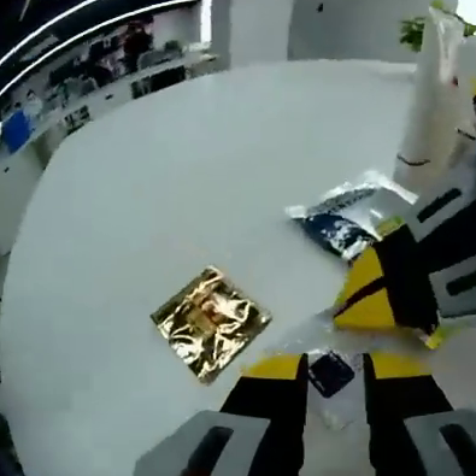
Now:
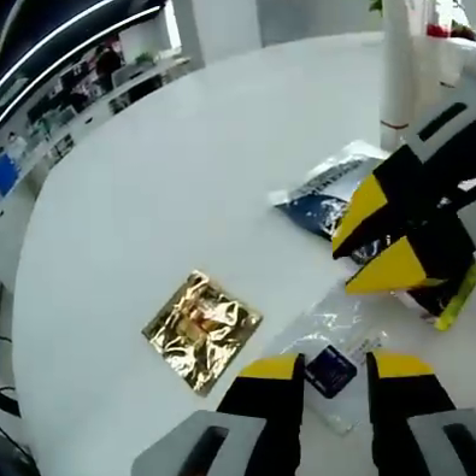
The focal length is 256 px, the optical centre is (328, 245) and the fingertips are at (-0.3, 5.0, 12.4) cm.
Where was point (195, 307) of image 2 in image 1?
[207, 300]
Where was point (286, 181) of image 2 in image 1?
[303, 197]
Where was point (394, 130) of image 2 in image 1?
[409, 167]
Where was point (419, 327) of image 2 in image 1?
[411, 345]
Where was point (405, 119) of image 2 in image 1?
[421, 158]
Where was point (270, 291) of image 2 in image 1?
[281, 294]
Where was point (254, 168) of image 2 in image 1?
[275, 179]
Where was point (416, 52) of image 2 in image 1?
[441, 98]
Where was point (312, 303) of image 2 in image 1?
[318, 311]
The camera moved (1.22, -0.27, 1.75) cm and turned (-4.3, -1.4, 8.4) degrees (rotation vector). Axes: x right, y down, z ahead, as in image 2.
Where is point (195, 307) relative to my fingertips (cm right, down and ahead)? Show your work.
Match in image 1: (207, 300)
Lens distortion: too large to triangulate
Estimated depth ≈ 14.5 cm
Right of the camera ≈ -8.6 cm
Down from the camera ≈ 4.0 cm
From the fingertips = (right, down, depth) - fingertips = (-8.6, 4.0, 14.5) - (-0.3, 5.0, 12.4) = (-8.3, -1.0, 2.1) cm
Would the fingertips close on that exact spot? no
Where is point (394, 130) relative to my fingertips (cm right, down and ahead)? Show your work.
Match in image 1: (409, 167)
Lens distortion: too large to triangulate
Estimated depth ≈ 20.7 cm
Right of the camera ≈ 5.9 cm
Down from the camera ≈ -10.2 cm
From the fingertips = (right, down, depth) - fingertips = (5.9, -10.2, 20.7) - (-0.3, 5.0, 12.4) = (6.2, -15.2, 8.3) cm
Would the fingertips close on that exact spot? no
